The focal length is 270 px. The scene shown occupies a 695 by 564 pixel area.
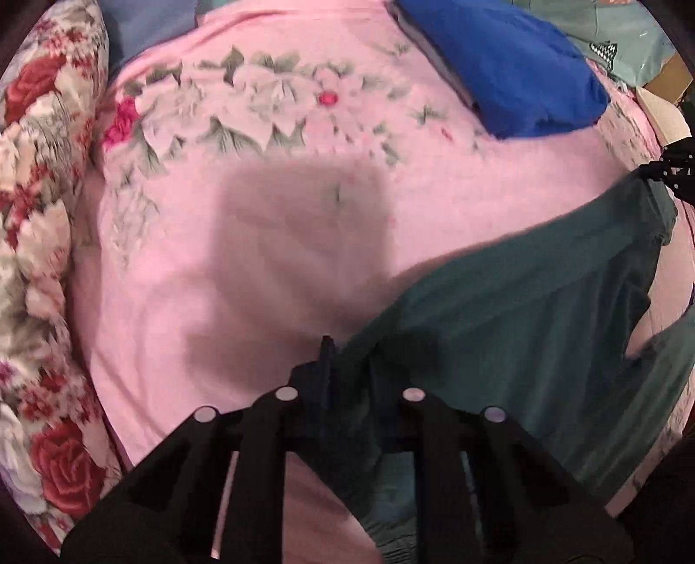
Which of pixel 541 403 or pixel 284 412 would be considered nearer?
pixel 284 412

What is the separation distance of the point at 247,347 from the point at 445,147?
0.556 ft

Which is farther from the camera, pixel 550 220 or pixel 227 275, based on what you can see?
pixel 550 220

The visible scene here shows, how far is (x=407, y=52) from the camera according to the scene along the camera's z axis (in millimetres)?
174

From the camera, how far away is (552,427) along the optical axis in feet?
0.38

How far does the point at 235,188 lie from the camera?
0.447 feet

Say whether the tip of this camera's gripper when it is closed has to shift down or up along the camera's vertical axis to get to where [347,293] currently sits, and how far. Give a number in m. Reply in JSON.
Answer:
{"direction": "up", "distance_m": 0.027}

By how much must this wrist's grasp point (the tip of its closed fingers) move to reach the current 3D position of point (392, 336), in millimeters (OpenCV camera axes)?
(22, -8, -9)

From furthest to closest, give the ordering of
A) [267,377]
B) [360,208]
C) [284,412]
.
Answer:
[360,208] → [267,377] → [284,412]

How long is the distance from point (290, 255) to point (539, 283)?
14.8 cm

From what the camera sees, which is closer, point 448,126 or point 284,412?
point 284,412

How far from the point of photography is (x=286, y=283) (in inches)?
5.06

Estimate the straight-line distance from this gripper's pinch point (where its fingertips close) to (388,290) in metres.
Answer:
0.04

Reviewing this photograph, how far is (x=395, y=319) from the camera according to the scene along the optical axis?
121mm

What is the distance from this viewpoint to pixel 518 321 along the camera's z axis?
12.8 cm

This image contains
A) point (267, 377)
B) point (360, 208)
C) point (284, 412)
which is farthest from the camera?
point (360, 208)

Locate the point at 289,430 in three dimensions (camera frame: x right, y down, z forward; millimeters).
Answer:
(-16, 44, 67)

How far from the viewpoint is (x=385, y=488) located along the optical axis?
10.9cm

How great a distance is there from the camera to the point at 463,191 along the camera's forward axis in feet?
0.48

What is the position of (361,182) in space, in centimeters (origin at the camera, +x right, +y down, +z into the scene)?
(0.8, -5.3, 14.2)

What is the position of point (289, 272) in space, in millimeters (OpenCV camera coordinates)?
(-28, -3, 130)

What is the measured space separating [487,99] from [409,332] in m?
0.19

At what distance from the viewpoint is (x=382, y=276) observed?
13.3 centimetres

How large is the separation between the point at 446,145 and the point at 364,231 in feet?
0.29

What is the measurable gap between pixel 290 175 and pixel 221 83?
11.4cm

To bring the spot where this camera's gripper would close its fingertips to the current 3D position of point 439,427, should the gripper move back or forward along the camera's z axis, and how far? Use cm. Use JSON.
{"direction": "back", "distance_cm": 7.0}

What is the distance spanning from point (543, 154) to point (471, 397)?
0.20m
